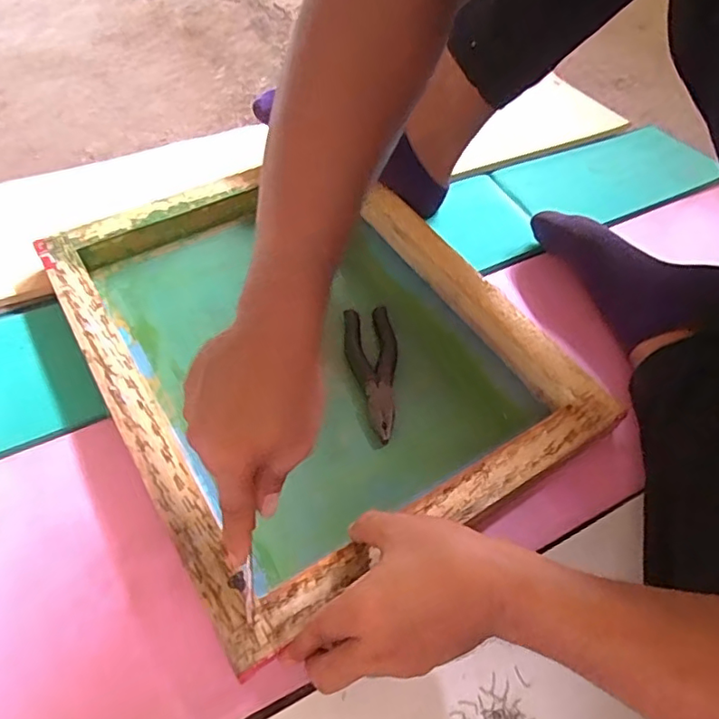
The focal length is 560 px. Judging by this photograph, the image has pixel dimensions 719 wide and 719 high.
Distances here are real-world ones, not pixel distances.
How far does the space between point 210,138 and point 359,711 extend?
680 millimetres

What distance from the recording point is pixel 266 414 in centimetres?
33.9

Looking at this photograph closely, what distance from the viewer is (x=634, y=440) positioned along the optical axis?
0.492 m

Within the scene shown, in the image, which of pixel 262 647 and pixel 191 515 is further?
pixel 191 515

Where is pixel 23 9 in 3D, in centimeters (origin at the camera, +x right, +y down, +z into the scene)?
(-56.6, -59.0, 93.6)

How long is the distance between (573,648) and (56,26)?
110.2 centimetres

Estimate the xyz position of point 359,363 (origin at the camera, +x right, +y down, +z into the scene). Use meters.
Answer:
(0.000, 0.004, 0.539)

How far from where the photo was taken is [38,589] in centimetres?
41.7

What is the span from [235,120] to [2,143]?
309 millimetres

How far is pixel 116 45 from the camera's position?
883 mm

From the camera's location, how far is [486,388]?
0.555m

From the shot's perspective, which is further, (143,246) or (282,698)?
(143,246)

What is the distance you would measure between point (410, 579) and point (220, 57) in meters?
0.858

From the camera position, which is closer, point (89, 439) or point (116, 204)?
point (89, 439)

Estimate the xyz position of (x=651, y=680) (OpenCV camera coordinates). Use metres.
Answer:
(0.143, 0.157, 0.272)

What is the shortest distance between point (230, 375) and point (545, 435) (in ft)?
0.893

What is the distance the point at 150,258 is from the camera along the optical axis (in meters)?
0.607

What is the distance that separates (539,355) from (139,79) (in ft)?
2.359

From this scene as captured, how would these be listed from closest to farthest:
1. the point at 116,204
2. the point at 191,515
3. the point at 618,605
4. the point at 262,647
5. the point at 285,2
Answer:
the point at 618,605, the point at 262,647, the point at 191,515, the point at 116,204, the point at 285,2

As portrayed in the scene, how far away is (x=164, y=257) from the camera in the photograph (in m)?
0.608

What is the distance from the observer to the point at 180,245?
24.43 inches

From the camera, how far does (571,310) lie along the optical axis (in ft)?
1.889

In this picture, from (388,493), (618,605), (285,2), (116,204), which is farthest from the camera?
(285,2)
